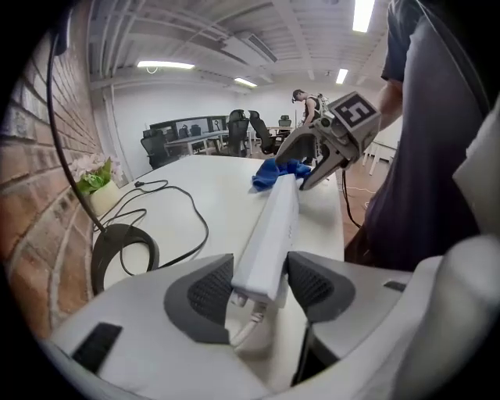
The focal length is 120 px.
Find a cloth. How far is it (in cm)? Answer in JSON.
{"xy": [266, 176], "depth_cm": 29.3}
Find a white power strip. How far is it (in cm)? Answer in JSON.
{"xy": [259, 278], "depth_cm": 7.2}
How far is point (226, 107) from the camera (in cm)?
415.5
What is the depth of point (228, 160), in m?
0.515
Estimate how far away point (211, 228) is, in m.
0.188
